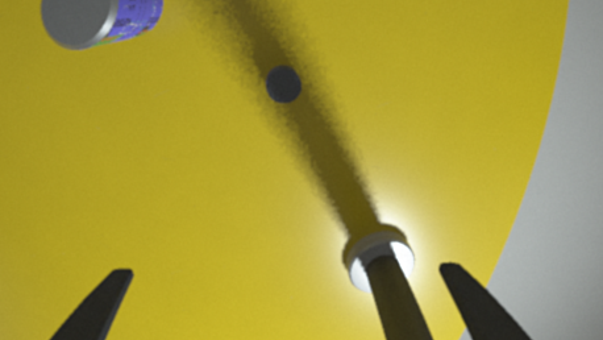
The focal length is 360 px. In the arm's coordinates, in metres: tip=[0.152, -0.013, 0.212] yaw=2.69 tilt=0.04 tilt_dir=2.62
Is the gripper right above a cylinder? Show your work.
Cylinder: at (283, 85)
Spot straight below the gripper: (273, 99)
Gap right in the picture ≈ 0.010 m
Gap up in the picture ≈ 0.014 m
Picture right, in the arm's axes = (cos(yaw), sin(yaw)) = (cos(2.69), sin(2.69)) = (-0.900, 0.436)
Picture up, in the arm's axes = (-sin(yaw), cos(yaw)) = (-0.436, -0.900)
Move = gap right × picture right + gap up × picture up = 0.010 × (-0.900, 0.436) + 0.014 × (-0.436, -0.900) = (-0.015, -0.008) m
Goal = tip + move = (0.152, -0.013) + (-0.015, -0.008) = (0.137, -0.021) m
Distance to move = √((-0.015)² + (-0.008)²) = 0.017 m
Lined up (within 0.02 m)? 0.017 < 0.02, so yes
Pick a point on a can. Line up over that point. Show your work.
Can: at (98, 4)
Spot straight below the gripper: (273, 99)
Gap right in the picture ≈ -0.118 m
Gap up in the picture ≈ 0.099 m
Picture right, in the arm's axes = (cos(yaw), sin(yaw)) = (cos(2.69), sin(2.69)) = (-0.900, 0.436)
Picture up, in the arm's axes = (-sin(yaw), cos(yaw)) = (-0.436, -0.900)
Move = gap right × picture right + gap up × picture up = -0.118 × (-0.900, 0.436) + 0.099 × (-0.436, -0.900) = (0.063, -0.141) m
Goal = tip + move = (0.152, -0.013) + (0.063, -0.141) = (0.215, -0.154) m
Distance to move = √(0.063² + (-0.141)²) = 0.154 m
Already lined up (within 0.02 m)? 0.154 ≥ 0.02, so no
